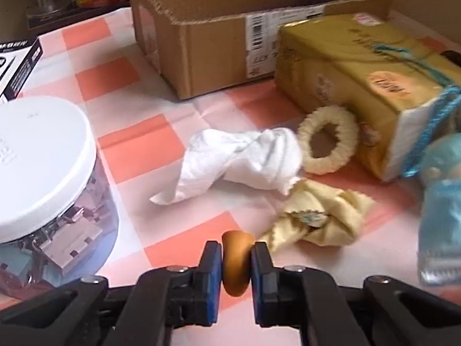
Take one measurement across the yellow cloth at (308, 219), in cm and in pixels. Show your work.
True size ≈ 4.3 cm
Opposite edges: (282, 208), (355, 240)
Apparent size = √((355 − 282)² + (240 − 208)²) = 80 px
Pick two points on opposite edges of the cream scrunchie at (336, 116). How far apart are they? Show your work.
True size ≈ 4.3 cm
Opposite edges: (322, 106), (335, 170)
Apparent size = √((335 − 322)² + (170 − 106)²) = 65 px
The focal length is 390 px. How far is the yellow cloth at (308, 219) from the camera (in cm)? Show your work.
Depth = focal length × true size / apparent size = 390 × 4.3 / 80 = 21.0 cm
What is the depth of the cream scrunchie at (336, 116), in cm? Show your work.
Depth = focal length × true size / apparent size = 390 × 4.3 / 65 = 25.8 cm
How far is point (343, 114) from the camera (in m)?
0.245
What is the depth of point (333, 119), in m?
0.248
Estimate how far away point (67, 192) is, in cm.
16.6
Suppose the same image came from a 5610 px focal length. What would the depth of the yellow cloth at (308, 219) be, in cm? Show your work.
Depth = focal length × true size / apparent size = 5610 × 4.3 / 80 = 301.5 cm
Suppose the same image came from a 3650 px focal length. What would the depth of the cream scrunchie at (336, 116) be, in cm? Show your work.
Depth = focal length × true size / apparent size = 3650 × 4.3 / 65 = 241.5 cm
